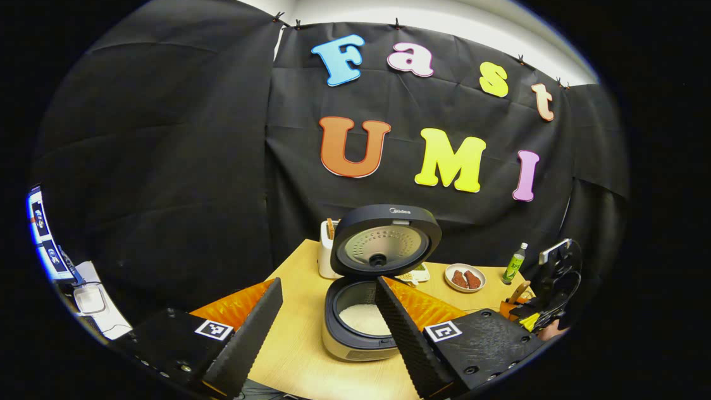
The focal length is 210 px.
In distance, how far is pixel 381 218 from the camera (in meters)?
0.325

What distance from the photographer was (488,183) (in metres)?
0.818

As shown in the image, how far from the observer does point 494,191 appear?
2.661 ft

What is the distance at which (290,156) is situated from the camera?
864 mm

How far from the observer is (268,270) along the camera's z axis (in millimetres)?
1038

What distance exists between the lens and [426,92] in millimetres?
749

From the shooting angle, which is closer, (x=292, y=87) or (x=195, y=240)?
(x=195, y=240)

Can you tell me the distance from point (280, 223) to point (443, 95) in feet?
3.488

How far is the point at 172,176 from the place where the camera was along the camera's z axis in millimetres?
471

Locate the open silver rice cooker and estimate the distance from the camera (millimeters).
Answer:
(364, 319), 416 millimeters

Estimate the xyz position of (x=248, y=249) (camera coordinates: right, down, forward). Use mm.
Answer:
(-527, 286, 880)

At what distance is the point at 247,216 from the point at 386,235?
0.726 meters

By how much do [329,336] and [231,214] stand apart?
706mm

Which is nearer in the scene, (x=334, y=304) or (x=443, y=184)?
(x=334, y=304)

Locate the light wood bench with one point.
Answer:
(295, 345)

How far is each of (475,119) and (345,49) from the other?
72.0cm

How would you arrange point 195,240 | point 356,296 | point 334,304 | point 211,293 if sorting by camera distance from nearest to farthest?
1. point 334,304
2. point 356,296
3. point 195,240
4. point 211,293

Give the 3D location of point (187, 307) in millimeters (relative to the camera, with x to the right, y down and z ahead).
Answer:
(-735, 564, 535)

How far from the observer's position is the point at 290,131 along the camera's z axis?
839 millimetres
